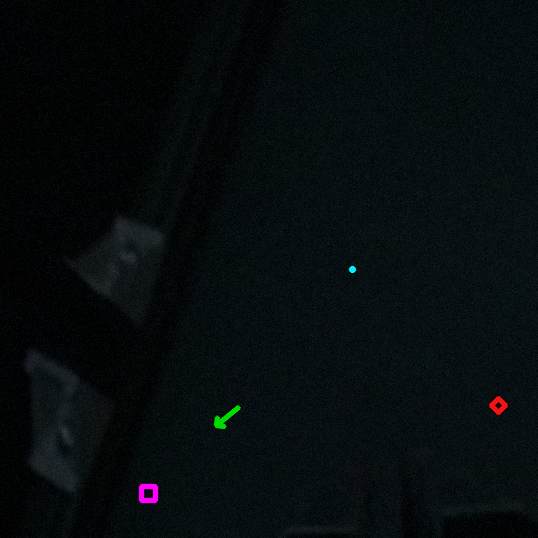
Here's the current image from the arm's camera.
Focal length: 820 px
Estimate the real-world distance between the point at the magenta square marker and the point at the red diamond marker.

130 mm.

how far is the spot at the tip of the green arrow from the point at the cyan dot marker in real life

67 mm.

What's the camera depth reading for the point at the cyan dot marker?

308 mm.

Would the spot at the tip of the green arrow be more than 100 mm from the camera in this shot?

Yep.

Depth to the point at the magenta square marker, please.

305 mm.

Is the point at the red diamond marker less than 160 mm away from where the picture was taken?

Nope.

